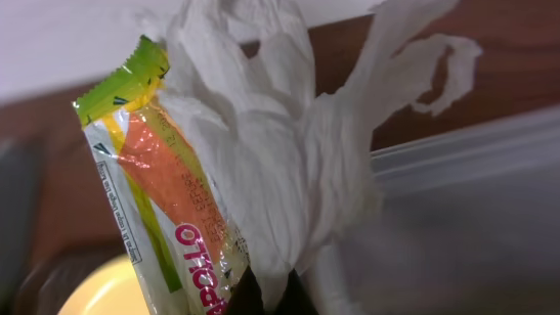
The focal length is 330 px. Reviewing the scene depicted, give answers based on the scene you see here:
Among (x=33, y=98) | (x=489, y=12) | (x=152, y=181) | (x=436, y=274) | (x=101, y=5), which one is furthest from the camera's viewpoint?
(x=33, y=98)

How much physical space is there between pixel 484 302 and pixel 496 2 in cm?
32.0

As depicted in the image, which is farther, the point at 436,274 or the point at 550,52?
the point at 550,52

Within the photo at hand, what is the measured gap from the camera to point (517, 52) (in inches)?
14.04

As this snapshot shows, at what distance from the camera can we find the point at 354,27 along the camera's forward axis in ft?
1.30

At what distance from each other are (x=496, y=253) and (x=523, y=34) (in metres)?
0.24

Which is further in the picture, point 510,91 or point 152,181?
point 510,91

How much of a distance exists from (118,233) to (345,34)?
339 mm

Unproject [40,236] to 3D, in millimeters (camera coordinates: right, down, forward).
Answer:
(-266, 88, 350)

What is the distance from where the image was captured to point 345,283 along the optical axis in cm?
28.3

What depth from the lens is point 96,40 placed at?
14.73 inches

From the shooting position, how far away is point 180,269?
3.79 inches

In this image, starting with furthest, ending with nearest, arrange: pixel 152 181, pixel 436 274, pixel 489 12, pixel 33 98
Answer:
pixel 33 98, pixel 489 12, pixel 436 274, pixel 152 181

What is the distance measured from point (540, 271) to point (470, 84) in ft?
0.60

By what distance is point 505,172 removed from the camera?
0.31 metres

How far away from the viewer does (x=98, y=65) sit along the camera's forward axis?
1.345 ft

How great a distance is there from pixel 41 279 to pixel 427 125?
42.8 cm

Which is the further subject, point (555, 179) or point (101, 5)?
point (101, 5)

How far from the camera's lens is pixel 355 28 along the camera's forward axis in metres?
0.40

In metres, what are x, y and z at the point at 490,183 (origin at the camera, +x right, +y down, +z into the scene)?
(0.188, 0.024, 0.305)

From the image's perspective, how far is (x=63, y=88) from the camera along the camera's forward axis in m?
0.43

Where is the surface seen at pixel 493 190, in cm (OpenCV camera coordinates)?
(18.9, 3.0, 30.2)

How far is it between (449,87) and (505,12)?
114mm
